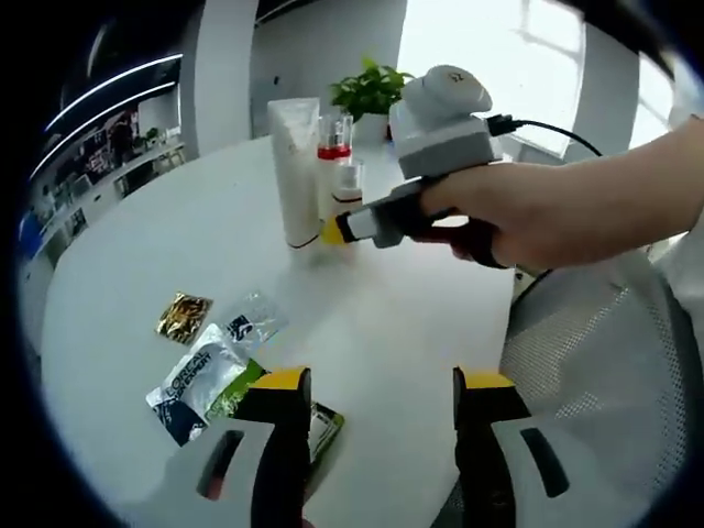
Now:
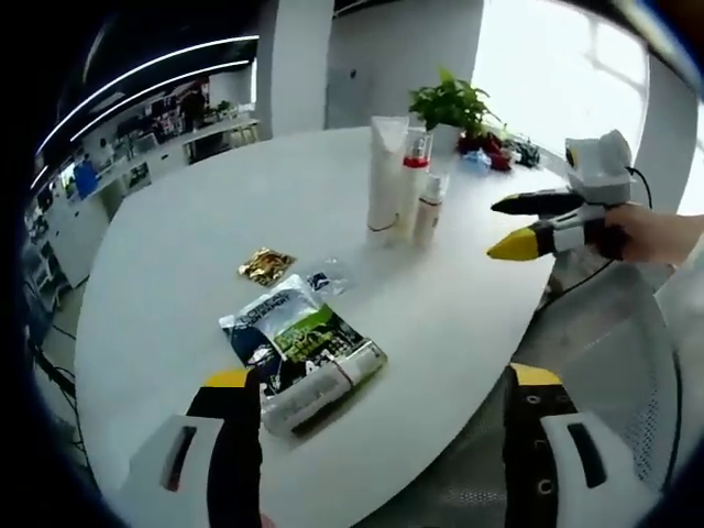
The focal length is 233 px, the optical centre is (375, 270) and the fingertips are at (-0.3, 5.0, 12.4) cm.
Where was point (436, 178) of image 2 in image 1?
[351, 167]
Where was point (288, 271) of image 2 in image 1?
[206, 319]
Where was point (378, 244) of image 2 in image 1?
[303, 264]
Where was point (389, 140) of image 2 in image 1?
[297, 127]
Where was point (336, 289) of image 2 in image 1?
[261, 335]
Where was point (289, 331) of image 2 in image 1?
[218, 403]
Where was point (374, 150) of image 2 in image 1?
[278, 144]
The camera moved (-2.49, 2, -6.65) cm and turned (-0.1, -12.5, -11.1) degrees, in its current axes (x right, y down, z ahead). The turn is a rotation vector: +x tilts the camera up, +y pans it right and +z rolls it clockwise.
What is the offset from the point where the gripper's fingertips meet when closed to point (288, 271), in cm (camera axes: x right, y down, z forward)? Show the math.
Match in image 1: (206, 319)
Lens distortion: too large to triangulate
Depth by eye ≈ 30.0 cm
Right of the camera ≈ -11.7 cm
Down from the camera ≈ 0.1 cm
From the fingertips = (right, down, depth) − fingertips = (-11.7, 0.1, 30.0) − (-0.3, 5.0, 12.4) = (-11.4, -4.9, 17.6) cm
Between the fingers? no
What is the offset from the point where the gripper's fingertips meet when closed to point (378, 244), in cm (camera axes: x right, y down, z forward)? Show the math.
Match in image 1: (303, 264)
Lens distortion: too large to triangulate
Depth by eye ≈ 35.0 cm
Right of the camera = (x − centre x) × depth / focal length = (378 − 375) × 35.0 / 233 = 0.5 cm
Down from the camera = (y − centre y) × depth / focal length = (244 − 270) × 35.0 / 233 = -3.9 cm
From the fingertips = (right, down, depth) − fingertips = (0.5, -3.9, 35.0) − (-0.3, 5.0, 12.4) = (0.8, -8.9, 22.6) cm
Between the fingers? no
